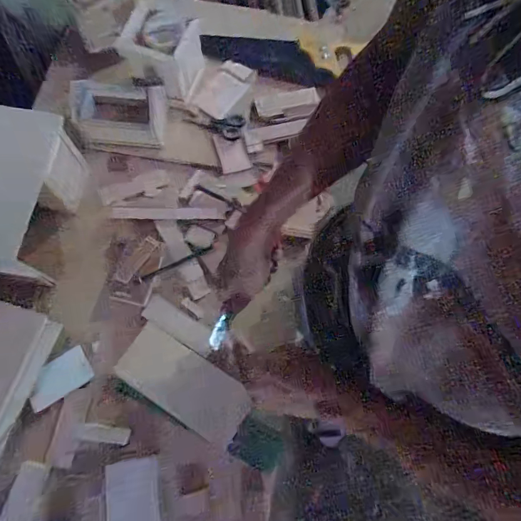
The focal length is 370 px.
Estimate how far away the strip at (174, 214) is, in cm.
60.4
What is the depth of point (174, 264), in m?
0.58
